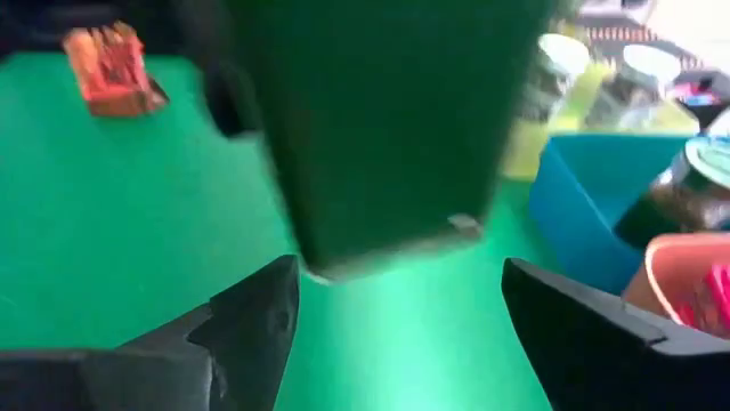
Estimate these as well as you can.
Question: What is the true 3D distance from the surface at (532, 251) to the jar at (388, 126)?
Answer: 279 millimetres

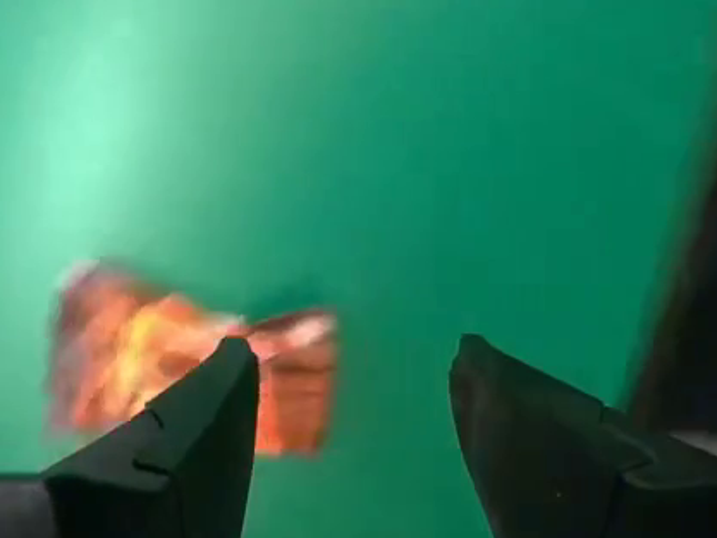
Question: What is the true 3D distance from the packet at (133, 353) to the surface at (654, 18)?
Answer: 313 millimetres

